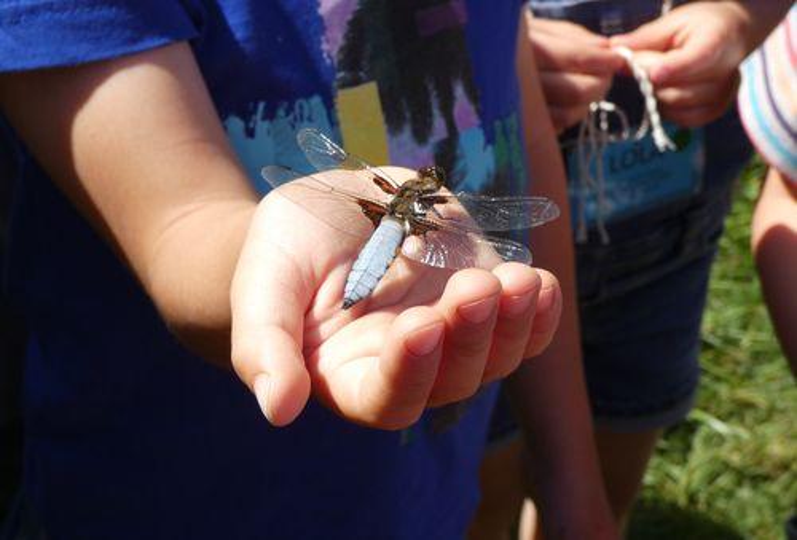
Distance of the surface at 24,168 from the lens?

19 in.

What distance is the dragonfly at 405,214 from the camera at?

18 in.

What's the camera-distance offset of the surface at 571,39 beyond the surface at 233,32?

6 in.

